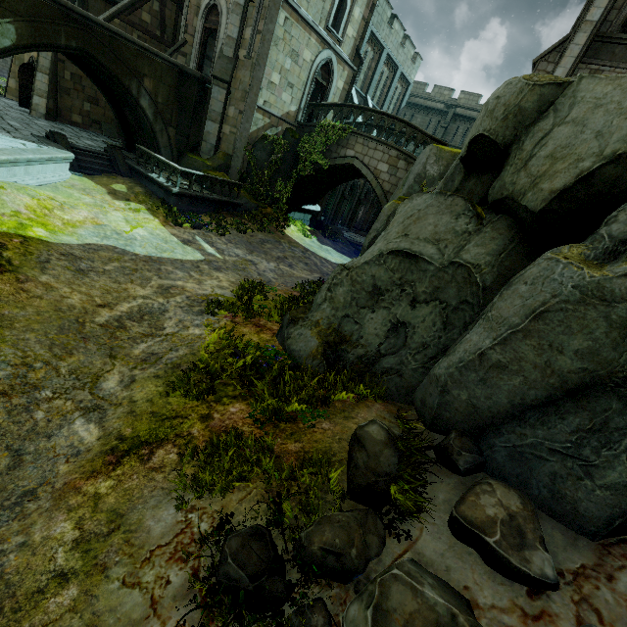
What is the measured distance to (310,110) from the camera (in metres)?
18.8

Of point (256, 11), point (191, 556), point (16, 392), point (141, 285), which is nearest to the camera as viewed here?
point (191, 556)

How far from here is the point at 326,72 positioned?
62.2 feet

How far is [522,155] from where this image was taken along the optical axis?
512 cm

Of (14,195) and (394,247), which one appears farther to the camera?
(14,195)

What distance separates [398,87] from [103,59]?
25.8m

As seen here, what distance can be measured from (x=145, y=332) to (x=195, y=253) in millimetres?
5383

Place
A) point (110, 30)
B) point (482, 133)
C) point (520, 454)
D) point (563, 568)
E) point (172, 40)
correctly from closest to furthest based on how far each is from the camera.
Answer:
point (563, 568) < point (520, 454) < point (482, 133) < point (110, 30) < point (172, 40)

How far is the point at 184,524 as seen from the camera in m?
3.46

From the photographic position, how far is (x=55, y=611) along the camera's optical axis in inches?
109

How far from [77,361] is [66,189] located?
32.1 feet

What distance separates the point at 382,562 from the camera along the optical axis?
298 cm

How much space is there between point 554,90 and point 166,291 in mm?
9166

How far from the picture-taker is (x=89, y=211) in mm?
11164

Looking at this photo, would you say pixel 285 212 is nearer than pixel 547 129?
No

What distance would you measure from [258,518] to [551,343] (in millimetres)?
3656

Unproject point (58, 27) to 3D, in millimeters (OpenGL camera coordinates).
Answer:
(-9368, 10483, -11508)

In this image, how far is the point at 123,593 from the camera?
9.53 feet

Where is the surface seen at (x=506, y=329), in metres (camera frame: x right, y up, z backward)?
(2.13, -0.18, -3.46)

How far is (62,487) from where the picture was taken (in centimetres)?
392

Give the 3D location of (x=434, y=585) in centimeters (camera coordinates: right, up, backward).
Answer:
(91, -203, -235)

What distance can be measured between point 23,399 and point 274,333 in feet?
15.3

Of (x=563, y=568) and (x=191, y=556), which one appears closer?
(x=563, y=568)
